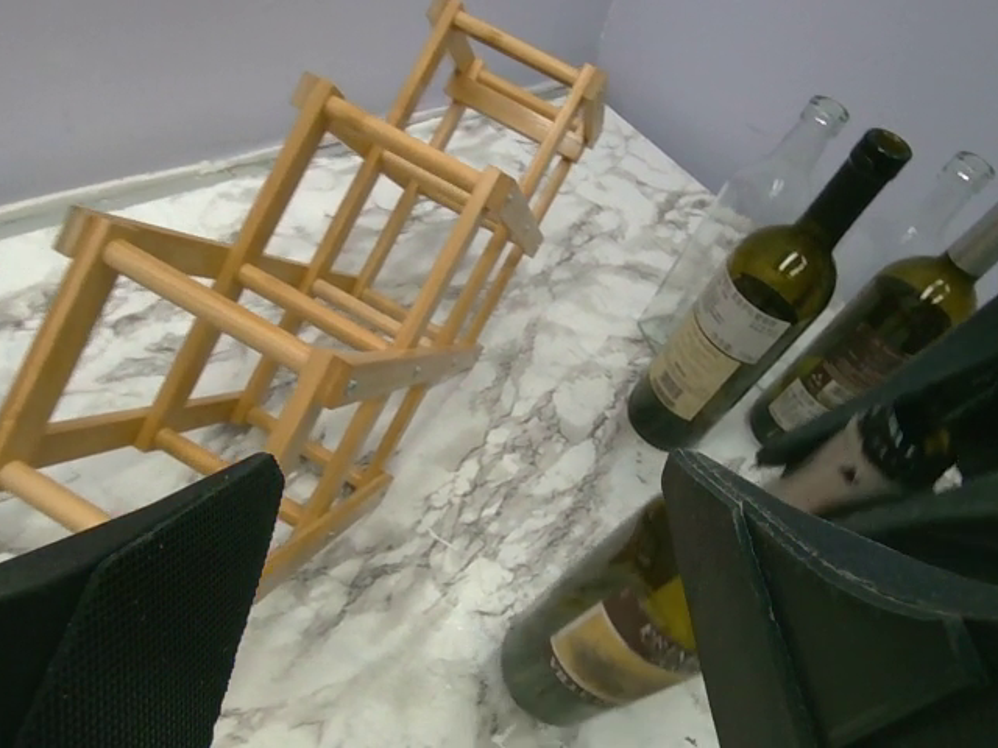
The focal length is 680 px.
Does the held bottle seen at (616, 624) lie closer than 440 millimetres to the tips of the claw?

Yes.

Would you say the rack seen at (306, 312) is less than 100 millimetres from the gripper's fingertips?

No.

